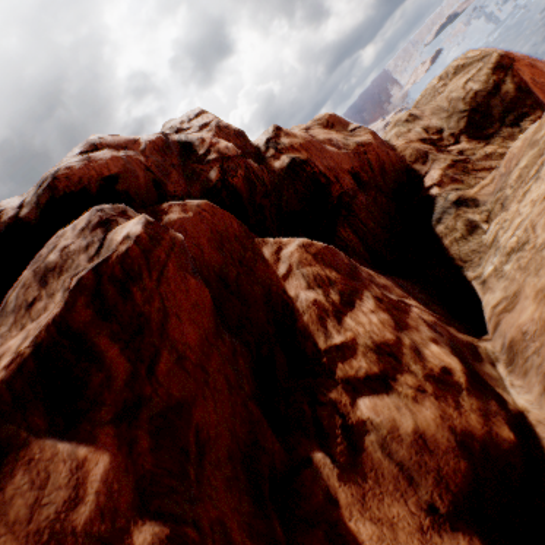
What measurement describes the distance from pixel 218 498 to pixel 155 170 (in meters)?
9.49

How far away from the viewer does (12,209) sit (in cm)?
1087

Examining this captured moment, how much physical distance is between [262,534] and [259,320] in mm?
4522

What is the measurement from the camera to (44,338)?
6.58 meters

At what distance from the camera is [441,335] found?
10.4 meters

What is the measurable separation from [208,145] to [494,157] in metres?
11.8

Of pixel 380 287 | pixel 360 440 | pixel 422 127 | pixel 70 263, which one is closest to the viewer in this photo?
pixel 360 440

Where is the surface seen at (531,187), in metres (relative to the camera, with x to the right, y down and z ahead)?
(6.54, -2.20, 11.75)

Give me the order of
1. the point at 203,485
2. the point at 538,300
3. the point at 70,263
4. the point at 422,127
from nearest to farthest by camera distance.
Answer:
the point at 203,485 → the point at 70,263 → the point at 538,300 → the point at 422,127

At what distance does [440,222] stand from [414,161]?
16.3 feet

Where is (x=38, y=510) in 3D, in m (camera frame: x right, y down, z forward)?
(-2.32, 2.31, 4.94)

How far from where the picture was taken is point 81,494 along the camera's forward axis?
17.0ft

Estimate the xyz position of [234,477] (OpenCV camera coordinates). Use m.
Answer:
(-0.54, 2.81, 7.00)

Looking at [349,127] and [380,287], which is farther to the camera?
[349,127]

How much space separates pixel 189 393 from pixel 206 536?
2095mm

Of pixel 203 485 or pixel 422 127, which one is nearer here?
pixel 203 485

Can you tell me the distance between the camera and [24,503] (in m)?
4.96

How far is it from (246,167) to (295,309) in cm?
667

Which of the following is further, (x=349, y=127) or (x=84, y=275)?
(x=349, y=127)

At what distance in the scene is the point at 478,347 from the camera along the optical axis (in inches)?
437

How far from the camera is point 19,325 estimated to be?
25.7ft

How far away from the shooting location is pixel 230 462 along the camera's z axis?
720cm

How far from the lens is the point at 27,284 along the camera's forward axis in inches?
336
